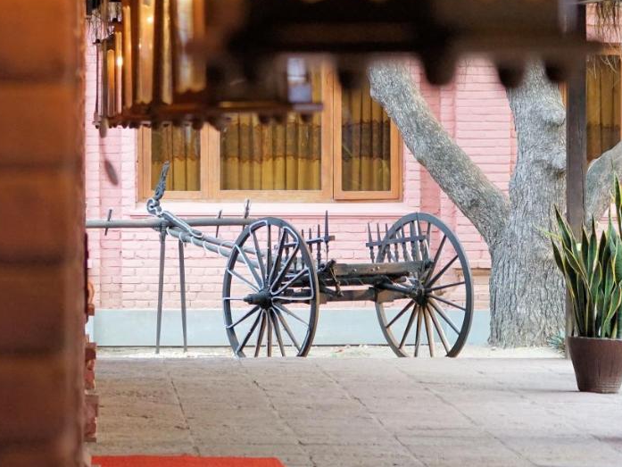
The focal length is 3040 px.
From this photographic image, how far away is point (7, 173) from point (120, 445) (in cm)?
937

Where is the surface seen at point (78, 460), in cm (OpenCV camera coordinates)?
(-16, 16, 211)

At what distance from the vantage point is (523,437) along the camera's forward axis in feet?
39.0

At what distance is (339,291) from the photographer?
2008 centimetres

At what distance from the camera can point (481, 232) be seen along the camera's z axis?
23363 mm

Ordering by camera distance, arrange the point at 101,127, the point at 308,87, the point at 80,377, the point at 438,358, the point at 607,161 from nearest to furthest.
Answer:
the point at 80,377, the point at 308,87, the point at 101,127, the point at 438,358, the point at 607,161

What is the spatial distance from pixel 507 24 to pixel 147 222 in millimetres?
19381

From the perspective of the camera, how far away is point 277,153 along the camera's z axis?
25604 mm

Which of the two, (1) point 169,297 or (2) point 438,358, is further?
(1) point 169,297

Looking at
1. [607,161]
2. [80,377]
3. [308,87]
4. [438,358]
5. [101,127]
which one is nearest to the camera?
[80,377]

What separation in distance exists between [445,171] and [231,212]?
263cm

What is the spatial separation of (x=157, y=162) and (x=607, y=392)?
10847mm

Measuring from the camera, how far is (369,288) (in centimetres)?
2048

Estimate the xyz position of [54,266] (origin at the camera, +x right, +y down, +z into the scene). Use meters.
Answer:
(-0.16, 0.02, 1.93)

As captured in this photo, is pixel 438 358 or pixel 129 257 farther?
pixel 129 257

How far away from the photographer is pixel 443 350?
75.8ft

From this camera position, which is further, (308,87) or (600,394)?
(600,394)

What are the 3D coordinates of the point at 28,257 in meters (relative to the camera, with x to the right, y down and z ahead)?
(-0.18, 0.02, 1.92)

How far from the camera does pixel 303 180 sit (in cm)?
2560

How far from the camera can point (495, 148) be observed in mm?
24990

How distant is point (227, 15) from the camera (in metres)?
2.07

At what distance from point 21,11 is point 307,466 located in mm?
8605

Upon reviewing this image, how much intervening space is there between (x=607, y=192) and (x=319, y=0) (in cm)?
2136
